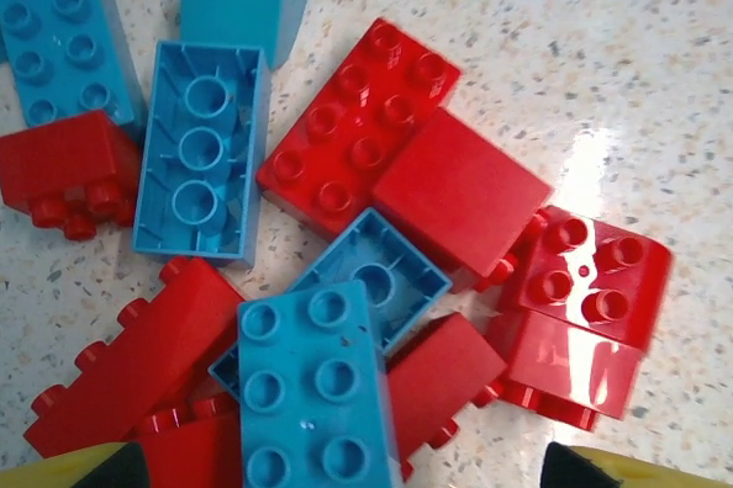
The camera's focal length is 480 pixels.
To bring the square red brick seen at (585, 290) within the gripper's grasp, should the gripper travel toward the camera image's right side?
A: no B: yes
B
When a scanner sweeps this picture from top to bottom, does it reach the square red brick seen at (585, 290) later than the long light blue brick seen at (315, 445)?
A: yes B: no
B
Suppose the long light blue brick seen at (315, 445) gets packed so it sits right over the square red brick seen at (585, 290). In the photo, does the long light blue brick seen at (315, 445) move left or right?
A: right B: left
A
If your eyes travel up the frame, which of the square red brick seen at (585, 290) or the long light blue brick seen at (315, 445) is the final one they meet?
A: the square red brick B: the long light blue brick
A
